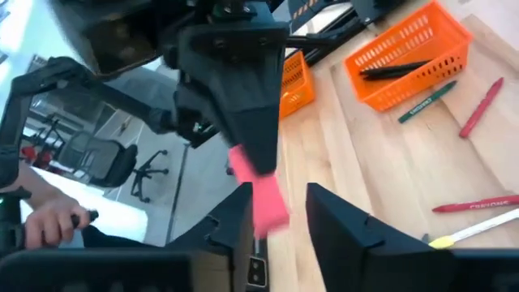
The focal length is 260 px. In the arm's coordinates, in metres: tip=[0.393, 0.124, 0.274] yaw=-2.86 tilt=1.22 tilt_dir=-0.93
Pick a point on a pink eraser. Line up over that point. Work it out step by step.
Pink eraser: at (271, 217)
Spot straight below the gripper: below the picture
Offset right in the picture ≈ -0.023 m
Offset up in the picture ≈ 0.004 m
Picture right, in the arm's axes = (cos(yaw), sin(yaw)) = (cos(-2.86), sin(-2.86)) = (-0.961, -0.278)
Picture up, in the arm's axes = (-sin(yaw), cos(yaw)) = (0.278, -0.961)
Move = offset right · picture right + offset up · picture up = -0.023 · (-0.961, -0.278) + 0.004 · (0.278, -0.961) = (0.023, 0.003) m
Target = tip + move = (0.393, 0.124) + (0.023, 0.003) = (0.416, 0.127) m
Distance to move = √(0.023² + 0.003²) = 0.023 m
Lined up before the move (within 0.02 m)? 0.023 ≥ 0.02, so no
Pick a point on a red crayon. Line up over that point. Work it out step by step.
Red crayon: at (508, 199)
Spot straight below the gripper: below the picture
Offset right in the picture ≈ 0.081 m
Offset up in the picture ≈ 0.080 m
Picture right, in the arm's axes = (cos(yaw), sin(yaw)) = (cos(-2.86), sin(-2.86)) = (-0.961, -0.278)
Picture up, in the arm's axes = (-sin(yaw), cos(yaw)) = (0.278, -0.961)
Move = offset right · picture right + offset up · picture up = 0.081 · (-0.961, -0.278) + 0.080 · (0.278, -0.961) = (-0.056, -0.099) m
Target = tip + move = (0.393, 0.124) + (-0.056, -0.099) = (0.337, 0.025) m
Distance to move = √((-0.056)² + (-0.099)²) = 0.114 m
Lined up before the move (within 0.02 m)? 0.114 ≥ 0.02, so no
